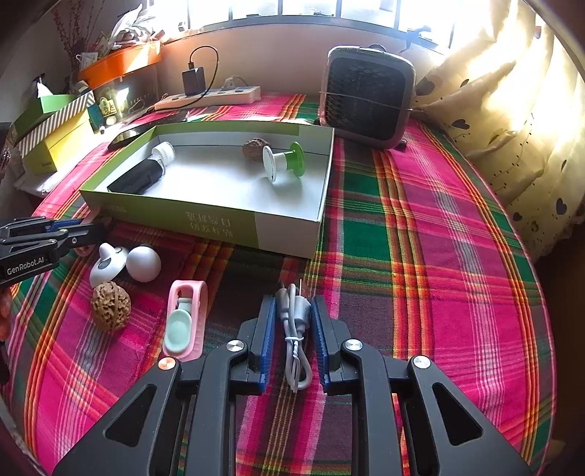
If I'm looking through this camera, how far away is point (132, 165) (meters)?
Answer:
approx. 0.219 m
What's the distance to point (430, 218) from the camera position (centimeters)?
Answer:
approx. 18.4 cm
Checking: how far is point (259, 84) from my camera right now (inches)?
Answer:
approx. 18.7 in
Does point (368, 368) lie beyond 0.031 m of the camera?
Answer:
yes
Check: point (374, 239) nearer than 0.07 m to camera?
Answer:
no
